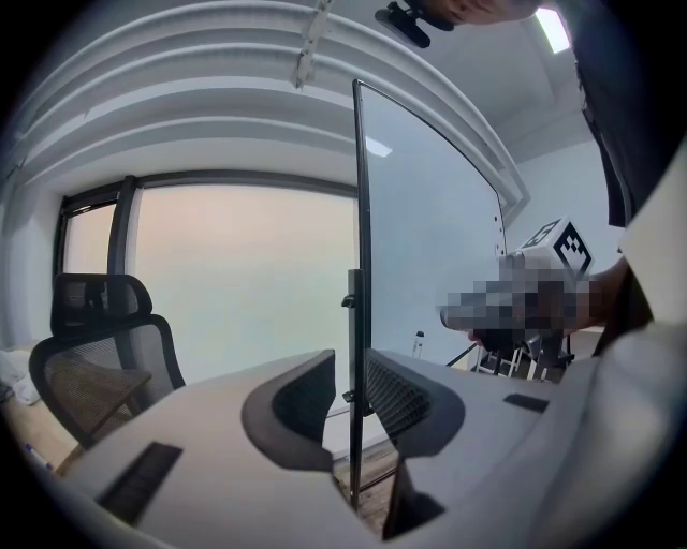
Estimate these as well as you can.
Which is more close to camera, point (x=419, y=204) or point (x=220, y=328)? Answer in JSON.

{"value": "point (x=419, y=204)"}

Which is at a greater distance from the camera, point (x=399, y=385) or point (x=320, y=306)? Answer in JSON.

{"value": "point (x=320, y=306)"}

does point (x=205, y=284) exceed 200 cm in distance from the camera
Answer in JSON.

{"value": false}

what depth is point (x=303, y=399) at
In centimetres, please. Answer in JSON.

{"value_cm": 6.5}

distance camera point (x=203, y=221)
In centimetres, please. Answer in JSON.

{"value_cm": 74.2}

